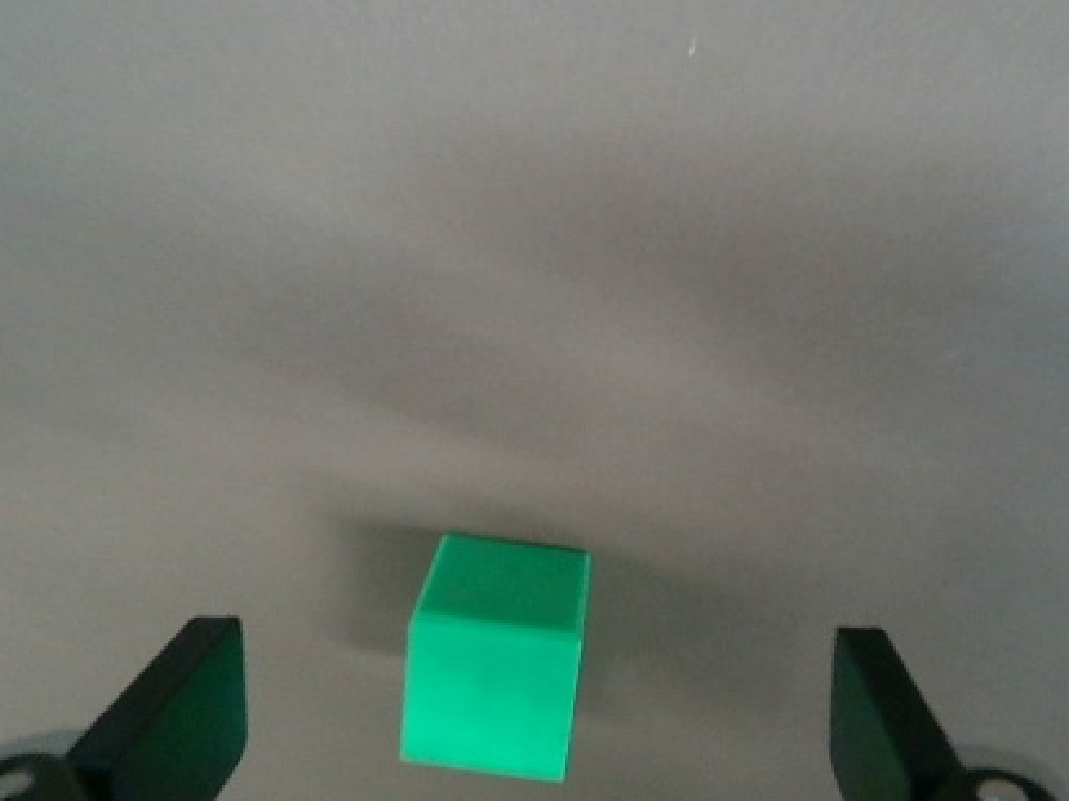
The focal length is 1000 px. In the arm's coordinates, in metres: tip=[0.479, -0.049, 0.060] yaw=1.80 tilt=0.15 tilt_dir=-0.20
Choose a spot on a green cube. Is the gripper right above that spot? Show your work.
Green cube: at (499, 616)
Where the gripper would land: (551, 629)
Error right in the image ≈ -0.010 m
Error up in the image ≈ 0.001 m
Image right, in the arm's axes = (cos(yaw), sin(yaw)) = (cos(1.80), sin(1.80)) = (-0.227, 0.974)
Image up, in the arm's axes = (-sin(yaw), cos(yaw)) = (-0.974, -0.227)
Move = error right * image right + error up * image up = -0.010 * (-0.227, 0.974) + 0.001 * (-0.974, -0.227) = (0.001, -0.010) m
Target = tip + move = (0.479, -0.049) + (0.001, -0.010) = (0.480, -0.059) m
Distance to move = sqrt(0.001^2 + (-0.010)^2) = 0.010 m
Lined up (within 0.02 m)? 0.010 < 0.02, so yes
